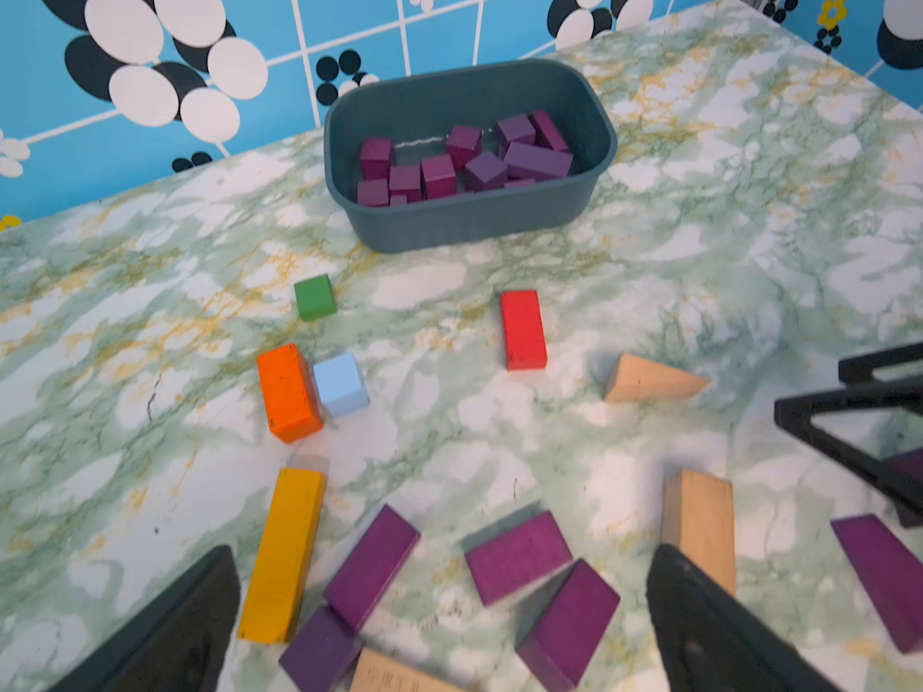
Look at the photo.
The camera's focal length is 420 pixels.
Prompt: Which way must the purple bar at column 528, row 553 move to reach the light blue block at column 335, row 374, left or right?
Response: left

Prompt: To reach the orange block at column 290, row 394, which way would the purple bar need to slide across the image, right or left?
Response: left

Prompt: Would advancing the gripper 290 mm along its pointing direction leave the fingertips short of the point level with the light blue block at column 335, row 374?
Response: no

Prompt: When the orange block at column 290, row 394 is moved to the purple bar, is the motion up or down in the image?
Response: down

